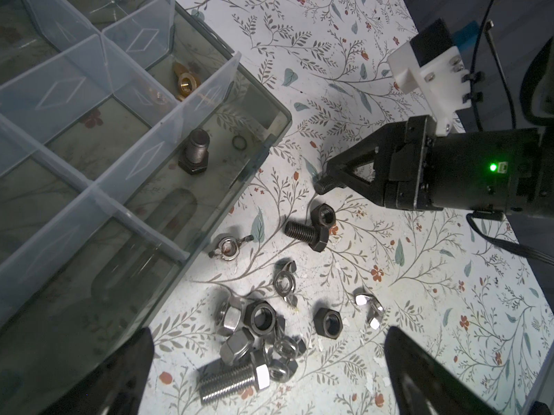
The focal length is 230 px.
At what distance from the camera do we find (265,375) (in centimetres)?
16.9

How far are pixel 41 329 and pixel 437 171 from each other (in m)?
0.286

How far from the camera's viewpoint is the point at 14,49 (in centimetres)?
16.4

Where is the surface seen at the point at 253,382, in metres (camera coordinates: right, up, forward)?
(-0.017, -0.119, 0.169)

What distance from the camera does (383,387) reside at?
0.239 m

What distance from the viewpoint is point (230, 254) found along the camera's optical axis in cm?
20.1

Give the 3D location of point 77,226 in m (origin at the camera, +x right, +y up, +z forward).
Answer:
(-0.115, -0.010, 0.129)

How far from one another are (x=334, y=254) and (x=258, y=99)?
0.543 feet

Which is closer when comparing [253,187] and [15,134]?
[15,134]

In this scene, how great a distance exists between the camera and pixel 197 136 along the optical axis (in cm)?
17.5

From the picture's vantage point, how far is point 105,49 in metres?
0.147

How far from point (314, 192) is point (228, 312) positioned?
0.492 feet

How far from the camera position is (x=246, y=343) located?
16.8 cm

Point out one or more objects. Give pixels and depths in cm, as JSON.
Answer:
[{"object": "brass wing nut", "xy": [184, 80], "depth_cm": 21.2}, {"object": "silver screw", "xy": [230, 380], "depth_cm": 16.5}]

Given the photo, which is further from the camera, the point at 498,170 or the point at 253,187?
the point at 253,187

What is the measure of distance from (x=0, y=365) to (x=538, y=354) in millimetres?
637

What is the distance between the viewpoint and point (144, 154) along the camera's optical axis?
5.83 inches

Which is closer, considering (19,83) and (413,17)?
(19,83)
